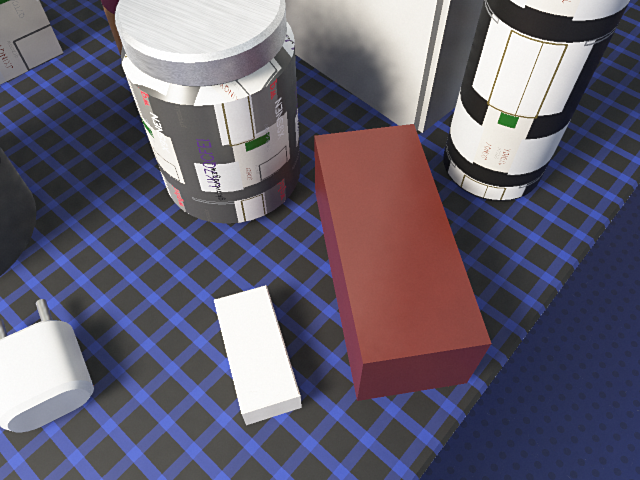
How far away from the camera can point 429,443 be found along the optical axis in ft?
0.755

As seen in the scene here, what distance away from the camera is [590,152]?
31.7cm

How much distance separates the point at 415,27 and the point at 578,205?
125 millimetres

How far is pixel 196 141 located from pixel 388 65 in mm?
124

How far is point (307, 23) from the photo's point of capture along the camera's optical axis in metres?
0.336

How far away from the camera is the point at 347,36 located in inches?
12.43

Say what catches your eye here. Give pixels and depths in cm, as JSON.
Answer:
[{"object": "plug", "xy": [41, 373], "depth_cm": 22.2}]

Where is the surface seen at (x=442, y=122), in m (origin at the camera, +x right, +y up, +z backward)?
(0.072, 0.069, -0.331)

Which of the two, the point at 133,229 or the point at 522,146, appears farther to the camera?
the point at 133,229

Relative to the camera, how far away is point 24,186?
0.288 m

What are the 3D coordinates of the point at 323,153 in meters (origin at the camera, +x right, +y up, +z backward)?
(0.002, 0.040, -0.261)

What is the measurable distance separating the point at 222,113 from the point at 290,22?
152 mm

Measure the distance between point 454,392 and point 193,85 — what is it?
0.541ft

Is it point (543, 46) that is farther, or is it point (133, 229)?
point (133, 229)

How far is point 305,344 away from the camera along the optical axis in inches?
10.00

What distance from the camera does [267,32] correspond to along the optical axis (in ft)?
0.698

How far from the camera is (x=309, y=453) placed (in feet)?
0.748
